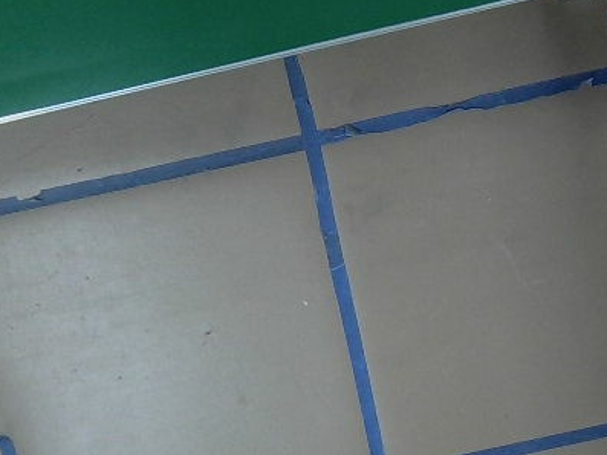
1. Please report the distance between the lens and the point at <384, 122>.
45.2 centimetres
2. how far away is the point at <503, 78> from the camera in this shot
44.7 centimetres
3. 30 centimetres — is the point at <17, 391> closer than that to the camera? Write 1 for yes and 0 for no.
0
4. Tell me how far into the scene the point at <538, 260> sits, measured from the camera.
46.3 centimetres
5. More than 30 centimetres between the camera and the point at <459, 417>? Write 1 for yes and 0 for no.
1
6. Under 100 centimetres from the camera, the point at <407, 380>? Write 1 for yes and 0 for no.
1
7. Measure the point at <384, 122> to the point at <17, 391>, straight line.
30.2 centimetres
